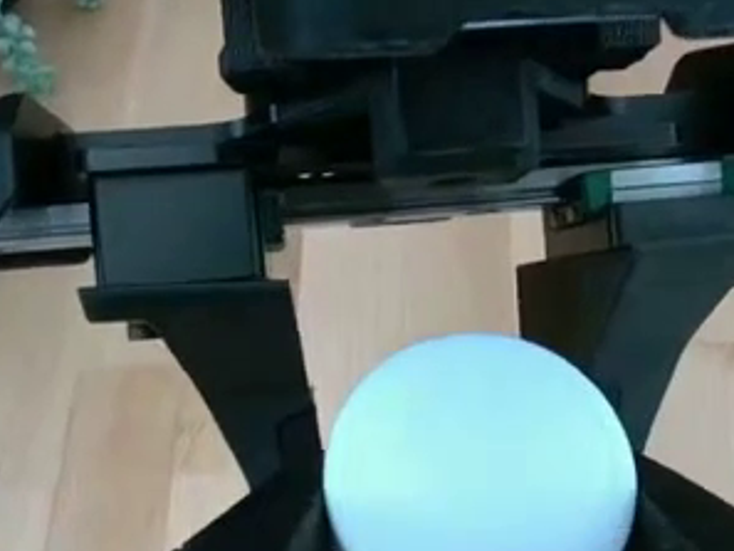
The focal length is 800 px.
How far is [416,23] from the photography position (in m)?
0.074

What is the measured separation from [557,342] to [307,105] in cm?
6.3

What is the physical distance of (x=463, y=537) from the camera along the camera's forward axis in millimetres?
81

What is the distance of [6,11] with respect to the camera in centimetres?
41.0

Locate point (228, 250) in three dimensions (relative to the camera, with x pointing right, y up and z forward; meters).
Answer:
(-0.019, 0.003, 0.113)

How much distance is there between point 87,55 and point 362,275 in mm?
190

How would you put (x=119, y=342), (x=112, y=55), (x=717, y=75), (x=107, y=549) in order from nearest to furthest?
(x=717, y=75) < (x=107, y=549) < (x=119, y=342) < (x=112, y=55)

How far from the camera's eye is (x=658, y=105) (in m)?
0.133

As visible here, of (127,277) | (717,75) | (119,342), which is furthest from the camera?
(119,342)

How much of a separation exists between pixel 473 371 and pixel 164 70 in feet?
1.161

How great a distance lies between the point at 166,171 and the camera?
0.377 feet

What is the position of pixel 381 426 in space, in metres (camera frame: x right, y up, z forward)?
(0.002, -0.017, 0.089)

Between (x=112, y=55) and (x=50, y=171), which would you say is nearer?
(x=50, y=171)

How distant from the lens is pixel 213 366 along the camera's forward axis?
118 mm

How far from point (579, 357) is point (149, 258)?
0.071 meters

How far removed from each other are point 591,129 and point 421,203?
0.029 meters

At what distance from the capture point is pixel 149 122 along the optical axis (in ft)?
1.294

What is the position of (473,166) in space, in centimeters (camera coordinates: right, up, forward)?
(1.5, 1.5, 11.5)

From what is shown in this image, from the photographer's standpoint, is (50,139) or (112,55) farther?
(112,55)

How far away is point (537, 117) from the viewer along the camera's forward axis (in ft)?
0.413

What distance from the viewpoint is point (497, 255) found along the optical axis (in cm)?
34.9

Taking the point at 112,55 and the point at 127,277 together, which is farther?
the point at 112,55
